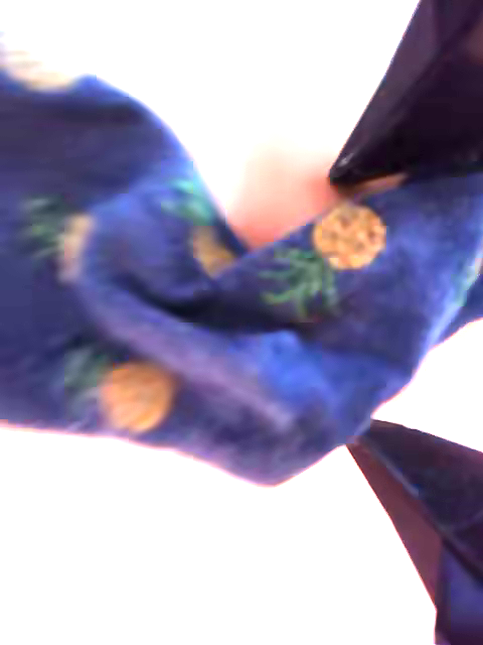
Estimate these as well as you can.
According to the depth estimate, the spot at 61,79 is 10.7 cm from the camera.
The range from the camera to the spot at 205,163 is 12.1 cm.
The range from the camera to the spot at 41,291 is 10.4 cm.
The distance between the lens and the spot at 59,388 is 10.4 cm.
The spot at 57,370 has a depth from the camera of 10.4 cm.
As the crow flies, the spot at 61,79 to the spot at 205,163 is 3.8 cm.
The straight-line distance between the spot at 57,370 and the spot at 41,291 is 1.8 cm.
